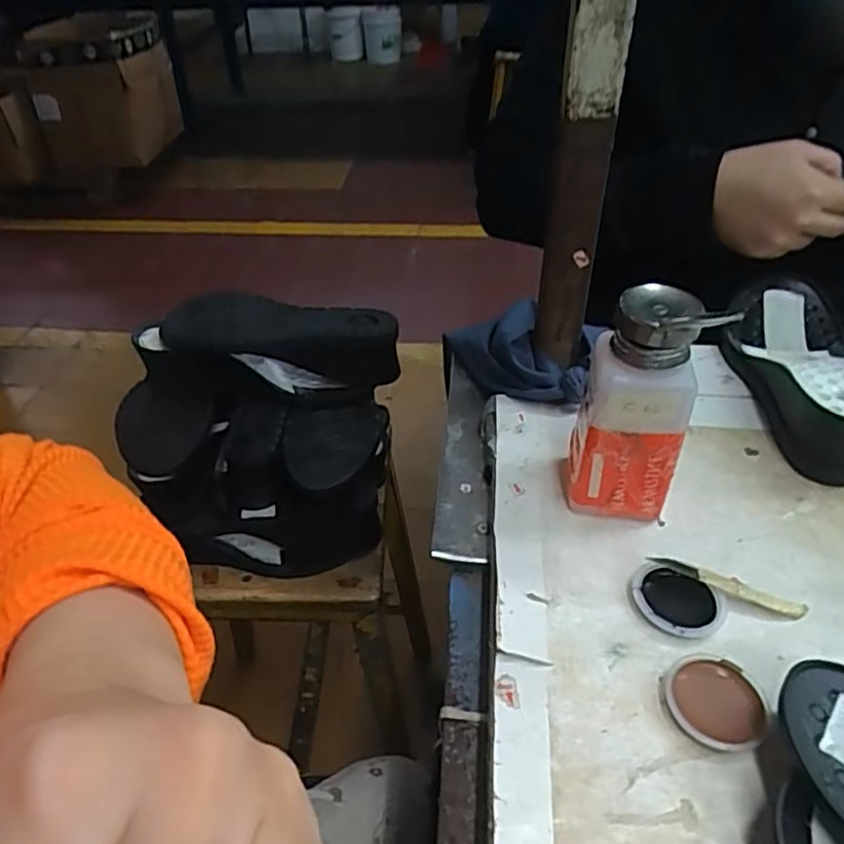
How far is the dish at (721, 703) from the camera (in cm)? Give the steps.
Opposite edges: (664, 703), (765, 703)
Real size ≈ 4.7 cm
Apparent size = 765 - 664 = 101 px
Focal length ≈ 660 px
Depth = focal length × real size / apparent size = 660 × 4.7 / 101 = 30.7 cm
